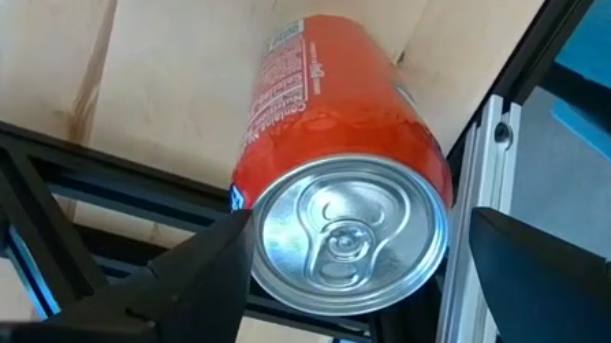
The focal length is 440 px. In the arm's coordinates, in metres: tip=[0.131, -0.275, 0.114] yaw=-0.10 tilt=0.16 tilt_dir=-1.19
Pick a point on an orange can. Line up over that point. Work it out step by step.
Orange can: at (336, 108)
Going straight down, the gripper lands at: (364, 222)
Offset right in the picture: about -0.006 m
Offset up in the picture: about 0.024 m
Picture right, in the arm's axes = (cos(yaw), sin(yaw)) = (cos(-0.10), sin(-0.10)) = (0.995, -0.100)
Picture up, in the arm's axes = (-sin(yaw), cos(yaw)) = (0.100, 0.995)
Move = offset right * picture right + offset up * picture up = -0.006 * (0.995, -0.100) + 0.024 * (0.100, 0.995) = (-0.004, 0.024) m
Goal = tip + move = (0.131, -0.275) + (-0.004, 0.024) = (0.127, -0.251) m
Length of the move = sqrt((-0.004)^2 + 0.024^2) = 0.024 m
Already lined up (within 0.02 m)? 0.024 >= 0.02, so no
